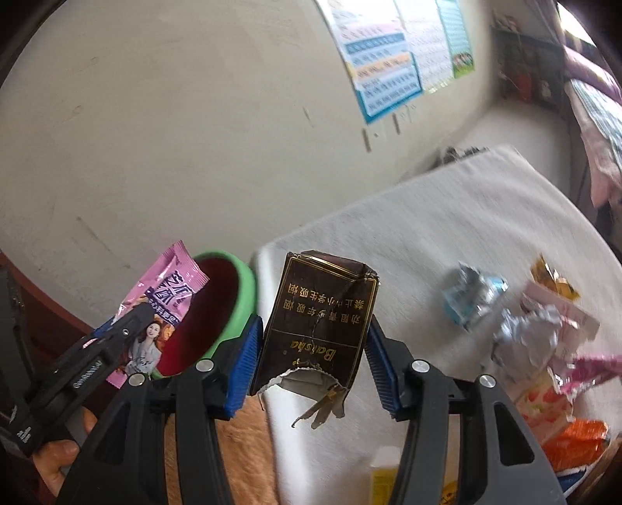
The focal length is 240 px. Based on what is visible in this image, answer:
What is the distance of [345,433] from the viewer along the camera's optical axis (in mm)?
193

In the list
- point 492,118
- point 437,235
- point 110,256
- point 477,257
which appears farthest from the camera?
point 492,118

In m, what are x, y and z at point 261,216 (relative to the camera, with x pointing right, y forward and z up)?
(-0.134, 0.623, 0.122)

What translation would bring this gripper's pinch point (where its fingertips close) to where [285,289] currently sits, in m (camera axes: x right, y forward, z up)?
(-0.014, -0.016, 0.023)

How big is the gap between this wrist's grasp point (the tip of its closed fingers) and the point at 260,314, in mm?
180

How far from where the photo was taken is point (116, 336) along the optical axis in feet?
0.376

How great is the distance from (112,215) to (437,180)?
644mm

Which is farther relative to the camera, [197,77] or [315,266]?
[197,77]

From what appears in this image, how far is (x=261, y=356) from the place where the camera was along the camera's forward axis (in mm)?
103

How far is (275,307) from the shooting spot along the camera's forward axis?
111mm

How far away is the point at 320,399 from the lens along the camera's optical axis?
106 millimetres

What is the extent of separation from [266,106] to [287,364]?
56.4 centimetres

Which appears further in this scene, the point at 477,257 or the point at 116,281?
the point at 116,281

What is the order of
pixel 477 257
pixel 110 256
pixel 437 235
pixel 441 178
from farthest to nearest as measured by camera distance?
pixel 110 256 → pixel 441 178 → pixel 437 235 → pixel 477 257

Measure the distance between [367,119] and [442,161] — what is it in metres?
0.596

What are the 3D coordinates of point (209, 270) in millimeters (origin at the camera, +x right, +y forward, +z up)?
(-193, 425, -18)

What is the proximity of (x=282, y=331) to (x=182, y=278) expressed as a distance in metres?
0.144

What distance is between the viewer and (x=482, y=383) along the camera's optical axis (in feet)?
0.193

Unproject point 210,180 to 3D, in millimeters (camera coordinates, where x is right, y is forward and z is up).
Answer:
(-231, 492, 186)

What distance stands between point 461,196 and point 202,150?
0.510 metres

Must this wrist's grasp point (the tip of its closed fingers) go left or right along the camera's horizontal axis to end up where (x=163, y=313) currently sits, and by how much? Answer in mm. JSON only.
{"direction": "left", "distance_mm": 126}

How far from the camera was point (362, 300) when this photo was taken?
109 mm

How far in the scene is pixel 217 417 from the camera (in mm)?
61

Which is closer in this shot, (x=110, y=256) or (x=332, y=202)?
(x=110, y=256)

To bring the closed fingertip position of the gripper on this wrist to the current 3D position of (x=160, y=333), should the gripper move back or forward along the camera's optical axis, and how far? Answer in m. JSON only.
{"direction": "forward", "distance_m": 0.035}

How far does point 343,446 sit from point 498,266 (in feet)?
0.882

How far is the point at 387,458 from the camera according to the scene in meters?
0.162
